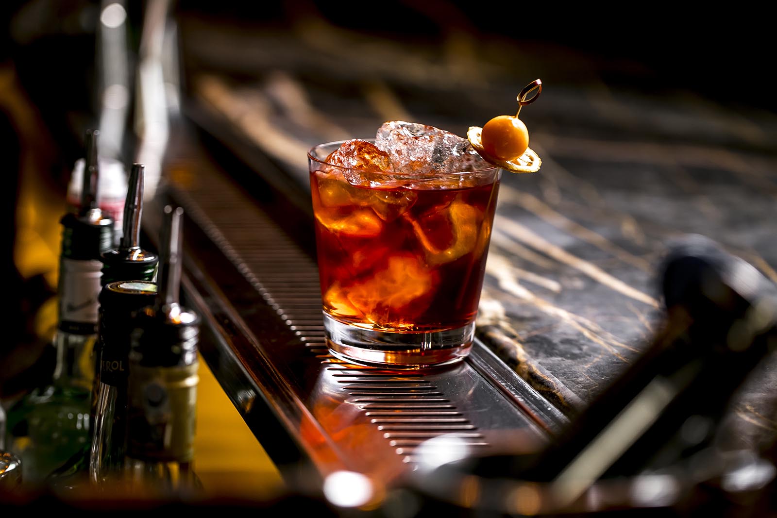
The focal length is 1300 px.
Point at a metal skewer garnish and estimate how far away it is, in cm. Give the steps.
Pixel: (518, 137)
Edge pixels: (500, 167), (534, 79)
Apparent size = sqrt((534 - 500)^2 + (167 - 79)^2) = 94 px
Physical size ≈ 4.2 cm
Distance = focal length * physical size / apparent size = 1300 * 4.2 / 94 = 58.1 cm
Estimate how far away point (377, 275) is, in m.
0.593
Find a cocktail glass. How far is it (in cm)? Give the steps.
Pixel: (401, 260)
Edge pixels: (373, 141), (409, 367)
Apparent size = sqrt((409 - 373)^2 + (367 - 141)^2) = 229 px
Physical size ≈ 10.5 cm
Distance = focal length * physical size / apparent size = 1300 * 10.5 / 229 = 59.6 cm
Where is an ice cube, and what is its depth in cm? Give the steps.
Pixel: (427, 150)
Edge pixels: (375, 137), (490, 165)
Apparent size = sqrt((490 - 375)^2 + (165 - 137)^2) = 118 px
Physical size ≈ 5.4 cm
Distance = focal length * physical size / apparent size = 1300 * 5.4 / 118 = 59.5 cm
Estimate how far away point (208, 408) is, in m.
0.739
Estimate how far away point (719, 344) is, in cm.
44.9
